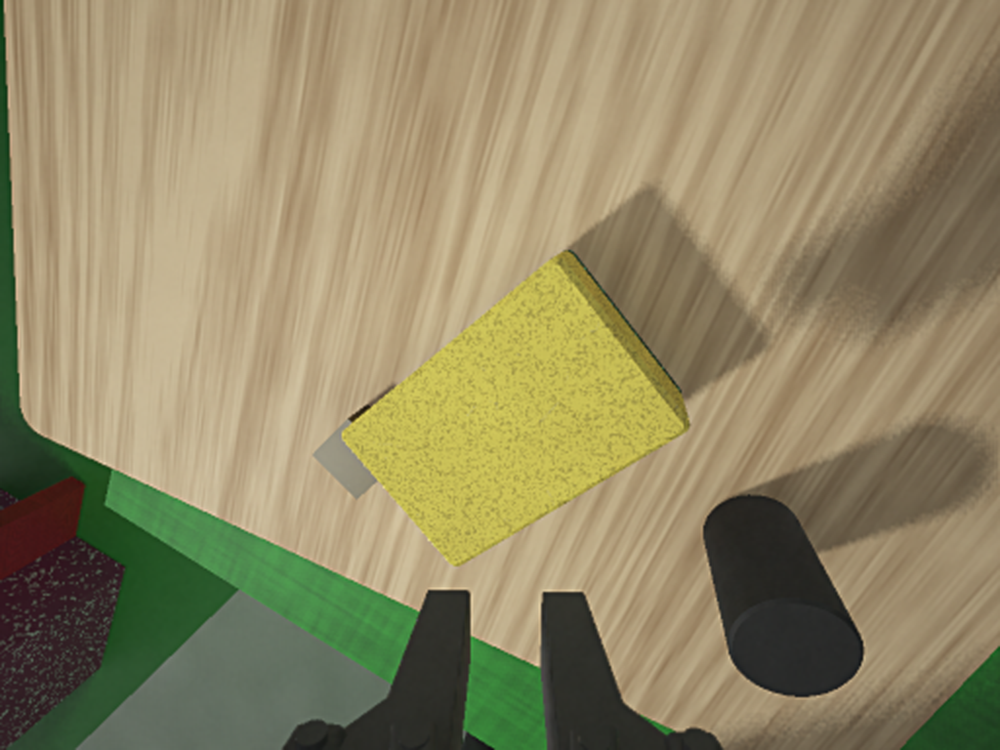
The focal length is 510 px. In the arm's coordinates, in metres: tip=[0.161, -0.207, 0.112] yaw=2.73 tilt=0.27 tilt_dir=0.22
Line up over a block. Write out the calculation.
Block: at (344, 459)
Where the gripper would land: (546, 490)
Offset right in the image ≈ -0.087 m
Offset up in the image ≈ -0.008 m, after correcting for the viewing angle (in raw pixels, the point is above the landing spot)
Image right, in the arm's axes = (cos(yaw), sin(yaw)) = (cos(2.73), sin(2.73)) = (-0.916, 0.400)
Image up, in the arm's axes = (-sin(yaw), cos(yaw)) = (-0.400, -0.916)
Move = offset right · image right + offset up · image up = -0.087 · (-0.916, 0.400) + (-0.008) · (-0.400, -0.916) = (0.083, -0.027) m
Goal = tip + move = (0.161, -0.207) + (0.083, -0.027) = (0.244, -0.234) m
Distance to move = √(0.083² + (-0.027)²) = 0.087 m
Lined up before the move (within 0.02 m)? 0.087 ≥ 0.02, so no
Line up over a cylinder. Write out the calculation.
Cylinder: at (778, 600)
Where the gripper would land: (546, 490)
Offset right in the image ≈ 0.069 m
Offset up in the image ≈ -0.010 m
Image right, in the arm's axes = (cos(yaw), sin(yaw)) = (cos(2.73), sin(2.73)) = (-0.916, 0.400)
Image up, in the arm's axes = (-sin(yaw), cos(yaw)) = (-0.400, -0.916)
Move = offset right · image right + offset up · image up = 0.069 · (-0.916, 0.400) + (-0.010) · (-0.400, -0.916) = (-0.059, 0.037) m
Goal = tip + move = (0.161, -0.207) + (-0.059, 0.037) = (0.102, -0.170) m
Distance to move = √((-0.059)² + 0.037²) = 0.070 m
Lined up before the move (within 0.02 m)? 0.070 ≥ 0.02, so no
